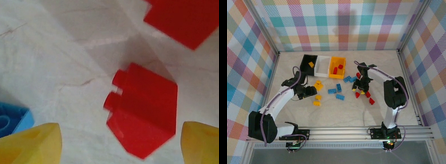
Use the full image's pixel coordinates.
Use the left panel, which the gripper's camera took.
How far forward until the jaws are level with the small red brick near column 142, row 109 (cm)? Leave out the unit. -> 1.1
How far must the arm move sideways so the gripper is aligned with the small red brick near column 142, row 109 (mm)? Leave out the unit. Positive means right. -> 10
